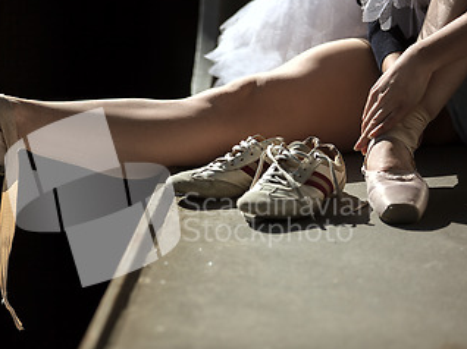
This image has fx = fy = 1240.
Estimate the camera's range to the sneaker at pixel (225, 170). From where the picture was taken, the sneaker at pixel (225, 170) is about 1.70 meters away.
